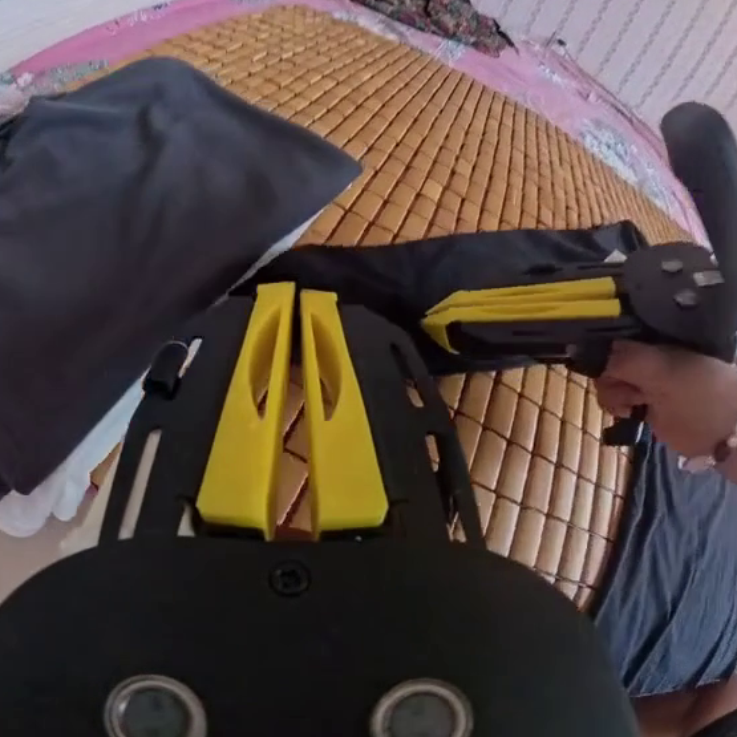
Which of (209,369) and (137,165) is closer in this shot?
(209,369)

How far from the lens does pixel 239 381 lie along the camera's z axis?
0.083 m

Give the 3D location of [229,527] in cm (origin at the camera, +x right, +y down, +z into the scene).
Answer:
(-2.4, 3.0, 6.3)

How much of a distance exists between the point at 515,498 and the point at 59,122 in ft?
1.193

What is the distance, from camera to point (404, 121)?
35.3 cm

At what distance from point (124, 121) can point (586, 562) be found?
1.374 feet

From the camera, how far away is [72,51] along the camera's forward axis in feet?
0.757

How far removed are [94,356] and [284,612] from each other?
143 millimetres

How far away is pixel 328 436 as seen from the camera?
7.8cm

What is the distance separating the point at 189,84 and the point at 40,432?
0.816 feet

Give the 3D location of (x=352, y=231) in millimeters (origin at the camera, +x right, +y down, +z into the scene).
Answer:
(-10, -99, 259)

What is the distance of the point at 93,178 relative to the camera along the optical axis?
152mm

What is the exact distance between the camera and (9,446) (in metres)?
0.107

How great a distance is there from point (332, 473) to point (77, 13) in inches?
21.64

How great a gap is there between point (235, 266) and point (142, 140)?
4.40 inches

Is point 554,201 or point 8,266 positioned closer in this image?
point 8,266

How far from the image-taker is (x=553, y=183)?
413 mm

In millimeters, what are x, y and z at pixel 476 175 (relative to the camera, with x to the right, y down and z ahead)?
(120, -194, 352)

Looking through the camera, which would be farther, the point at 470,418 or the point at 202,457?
the point at 470,418

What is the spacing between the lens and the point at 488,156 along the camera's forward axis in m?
0.380

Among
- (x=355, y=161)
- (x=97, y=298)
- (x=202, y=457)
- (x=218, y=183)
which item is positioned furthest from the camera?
(x=355, y=161)

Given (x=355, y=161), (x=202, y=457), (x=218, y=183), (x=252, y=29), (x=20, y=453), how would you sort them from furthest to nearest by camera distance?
(x=252, y=29), (x=355, y=161), (x=218, y=183), (x=20, y=453), (x=202, y=457)

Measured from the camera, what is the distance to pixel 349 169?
21.7cm
